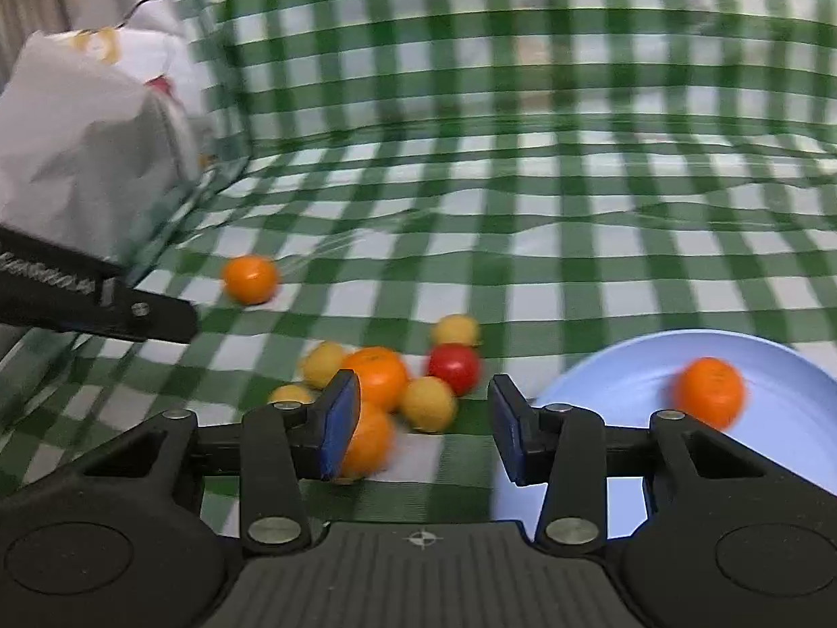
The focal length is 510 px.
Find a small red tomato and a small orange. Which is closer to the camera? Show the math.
Small red tomato: at (453, 362), depth ~ 26.0 cm
Small orange: at (711, 387), depth ~ 20.3 cm
Depths: 20.3 < 26.0
Closer to the camera: small orange
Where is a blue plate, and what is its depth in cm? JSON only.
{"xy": [801, 418], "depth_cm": 19.5}
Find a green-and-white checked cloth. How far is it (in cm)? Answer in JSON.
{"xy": [580, 82], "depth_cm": 47.0}
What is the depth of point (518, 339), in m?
0.292
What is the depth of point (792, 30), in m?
0.381
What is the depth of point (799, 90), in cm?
41.0
